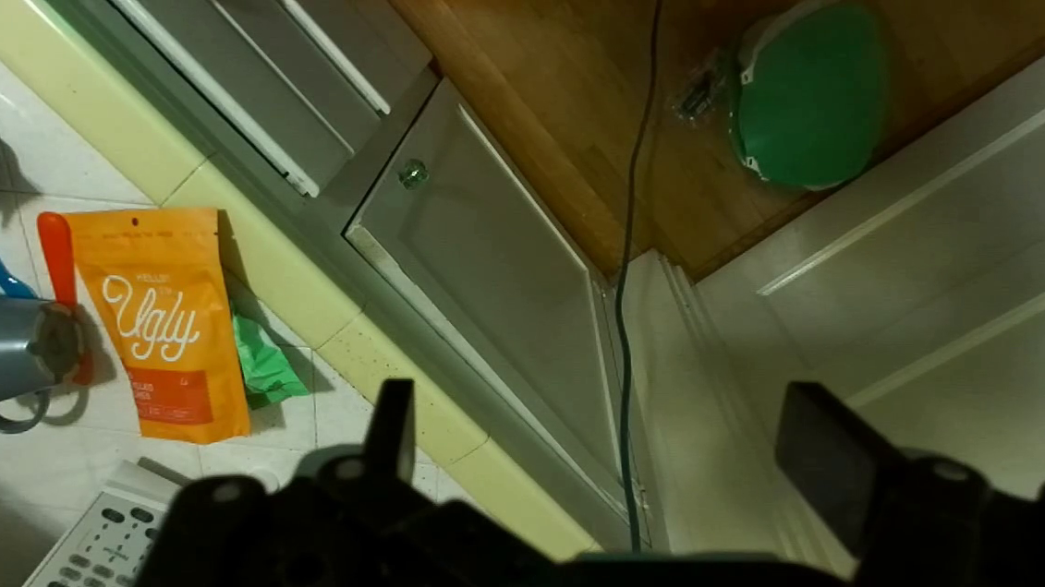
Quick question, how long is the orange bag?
17.7 cm
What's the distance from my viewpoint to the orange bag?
50.0 cm
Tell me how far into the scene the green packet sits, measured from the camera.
50.6 cm
